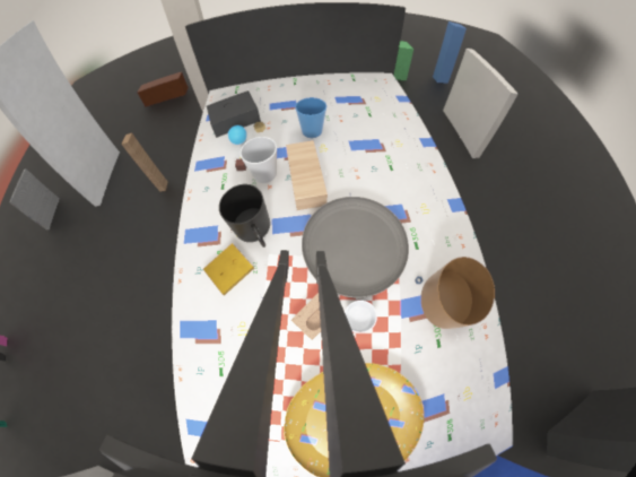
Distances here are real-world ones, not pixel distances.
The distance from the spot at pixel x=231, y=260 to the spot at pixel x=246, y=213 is 0.126 meters.
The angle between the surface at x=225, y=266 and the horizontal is 0 deg.
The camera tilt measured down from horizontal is 66 deg.
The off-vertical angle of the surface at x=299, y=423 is 65 deg.
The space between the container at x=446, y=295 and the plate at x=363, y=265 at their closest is 0.058 meters.
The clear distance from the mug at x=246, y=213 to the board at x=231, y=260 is 0.018 meters.
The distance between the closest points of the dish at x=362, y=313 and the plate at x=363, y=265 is 0.007 meters.
